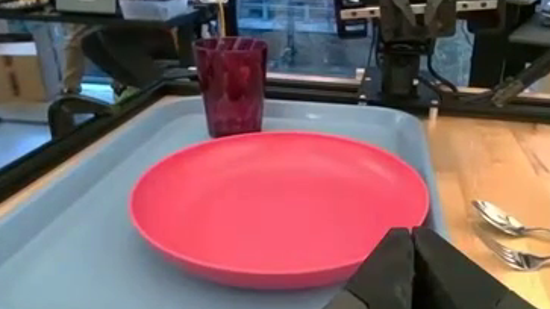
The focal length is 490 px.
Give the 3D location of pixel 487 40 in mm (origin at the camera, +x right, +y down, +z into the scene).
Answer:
(526, -286, 1154)

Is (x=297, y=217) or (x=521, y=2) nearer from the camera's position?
(x=297, y=217)

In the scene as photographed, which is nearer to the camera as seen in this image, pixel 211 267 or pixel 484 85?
pixel 211 267

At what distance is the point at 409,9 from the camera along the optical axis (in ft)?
1.720

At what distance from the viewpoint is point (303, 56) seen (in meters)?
3.475

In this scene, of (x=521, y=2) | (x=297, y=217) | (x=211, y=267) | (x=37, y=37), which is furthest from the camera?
(x=37, y=37)

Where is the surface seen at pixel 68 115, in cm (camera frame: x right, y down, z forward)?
(-25.8, -4.9, 68.1)

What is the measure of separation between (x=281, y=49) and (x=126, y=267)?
10.512 feet

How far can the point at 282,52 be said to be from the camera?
11.474 feet

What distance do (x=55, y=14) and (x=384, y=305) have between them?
2198 mm

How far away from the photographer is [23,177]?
52.9cm

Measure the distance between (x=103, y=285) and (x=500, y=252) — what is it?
0.322 metres

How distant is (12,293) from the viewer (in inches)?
14.87

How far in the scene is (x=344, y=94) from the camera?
0.777 metres

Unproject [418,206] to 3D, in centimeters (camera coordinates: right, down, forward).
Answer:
(13.0, 4.7, 42.9)

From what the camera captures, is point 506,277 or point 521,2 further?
point 521,2

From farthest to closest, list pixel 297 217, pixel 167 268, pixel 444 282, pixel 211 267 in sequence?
pixel 297 217 → pixel 167 268 → pixel 211 267 → pixel 444 282

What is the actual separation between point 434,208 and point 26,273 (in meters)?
0.333

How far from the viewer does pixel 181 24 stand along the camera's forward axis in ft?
7.070

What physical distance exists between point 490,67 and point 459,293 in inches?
48.69

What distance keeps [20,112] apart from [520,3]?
3016 millimetres

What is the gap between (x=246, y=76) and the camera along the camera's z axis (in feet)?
1.993

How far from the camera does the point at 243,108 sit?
24.39 inches
